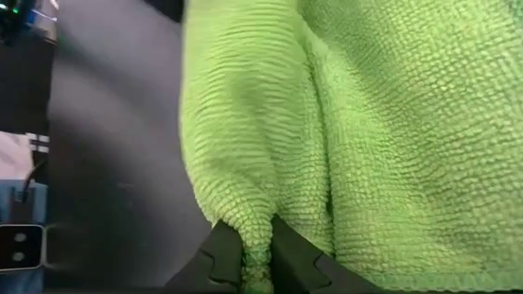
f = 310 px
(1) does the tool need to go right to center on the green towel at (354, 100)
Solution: yes
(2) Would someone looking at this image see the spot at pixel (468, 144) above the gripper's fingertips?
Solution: Yes.
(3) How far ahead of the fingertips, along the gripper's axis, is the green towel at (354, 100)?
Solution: That'd be 2.3 cm.
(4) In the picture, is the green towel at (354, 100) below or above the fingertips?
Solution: In the picture, the green towel at (354, 100) is above the fingertips.
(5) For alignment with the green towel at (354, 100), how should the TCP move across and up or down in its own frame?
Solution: Go 3.8 cm to the right and 4.0 cm up.
